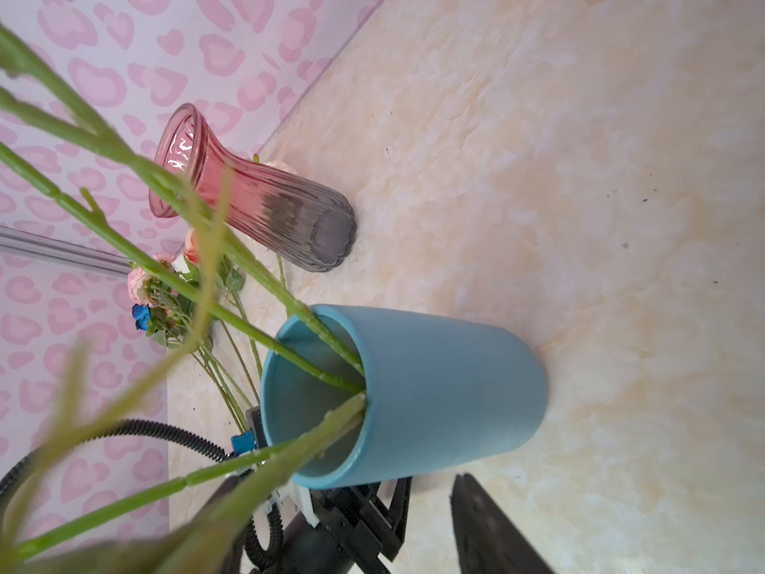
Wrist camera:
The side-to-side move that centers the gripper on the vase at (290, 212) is 56 mm to the left.
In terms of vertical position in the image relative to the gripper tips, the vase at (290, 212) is further up.
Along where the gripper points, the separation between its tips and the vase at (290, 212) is 308 mm.
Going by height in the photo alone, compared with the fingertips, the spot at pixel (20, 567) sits lower.
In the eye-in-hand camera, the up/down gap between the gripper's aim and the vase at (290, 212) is 5 mm up.
